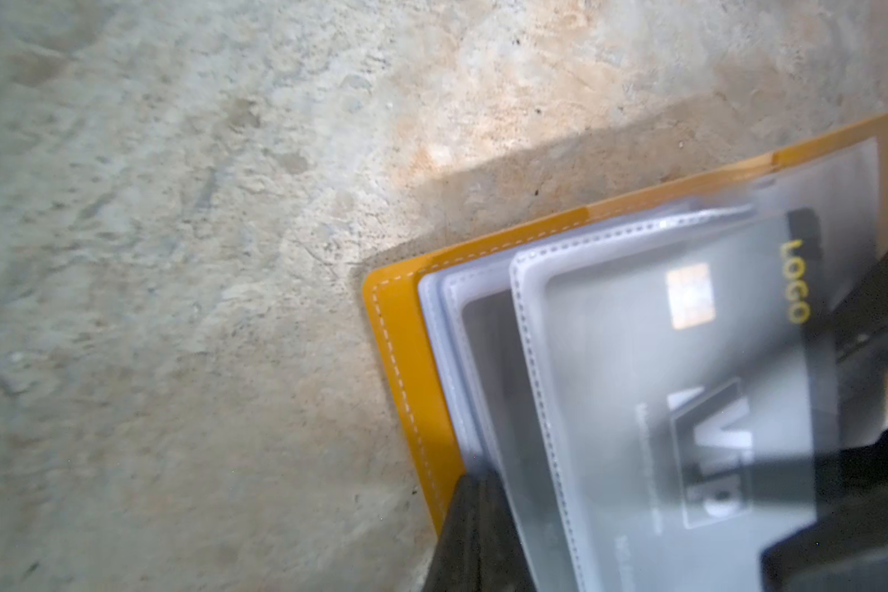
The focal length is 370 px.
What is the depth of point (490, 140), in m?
0.101
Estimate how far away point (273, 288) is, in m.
0.085
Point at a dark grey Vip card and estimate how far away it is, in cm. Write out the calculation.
Position in the image: (691, 365)
Edge pixels: (549, 424), (828, 394)
Apparent span = √((828 − 549)² + (424 − 394)²) = 281 px
Actual span ≈ 5.8 cm
Distance from the camera = focal length × actual span ÷ apparent span = 370 × 5.8 ÷ 281 = 7.6 cm
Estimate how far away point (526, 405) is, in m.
0.084
